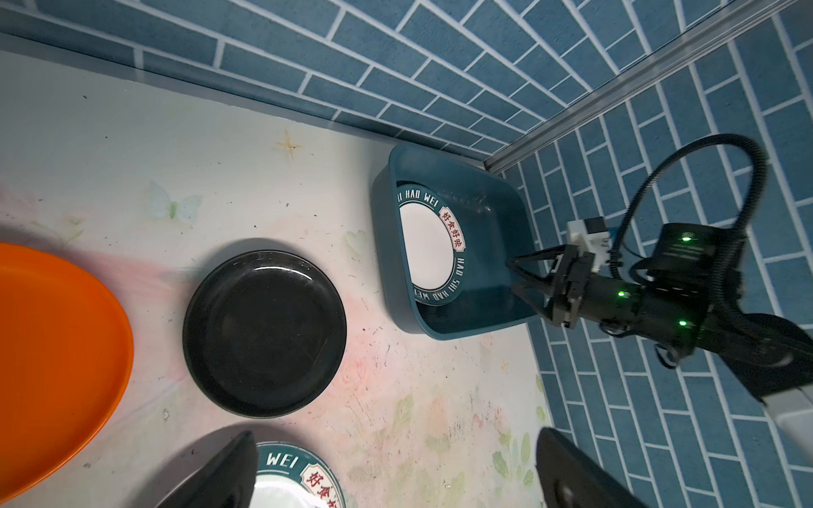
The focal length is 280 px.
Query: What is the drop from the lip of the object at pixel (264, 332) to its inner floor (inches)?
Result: About 0.5 inches
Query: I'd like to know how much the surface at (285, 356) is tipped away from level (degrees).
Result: About 3°
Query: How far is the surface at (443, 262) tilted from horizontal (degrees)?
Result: About 5°
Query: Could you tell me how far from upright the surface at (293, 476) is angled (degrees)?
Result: About 65°
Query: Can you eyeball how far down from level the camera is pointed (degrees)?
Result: About 46°
